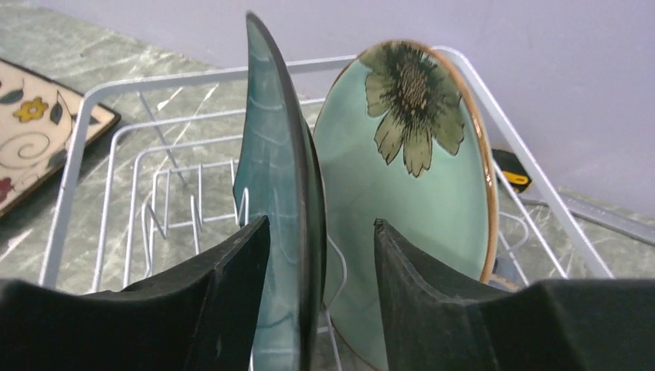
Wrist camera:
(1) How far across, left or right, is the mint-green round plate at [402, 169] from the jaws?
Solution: 4.8 centimeters right.
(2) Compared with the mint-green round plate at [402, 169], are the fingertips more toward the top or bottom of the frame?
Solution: Bottom.
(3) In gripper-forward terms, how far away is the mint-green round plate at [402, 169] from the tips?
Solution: Approx. 5.7 centimeters.
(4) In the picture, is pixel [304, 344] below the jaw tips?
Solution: Yes.
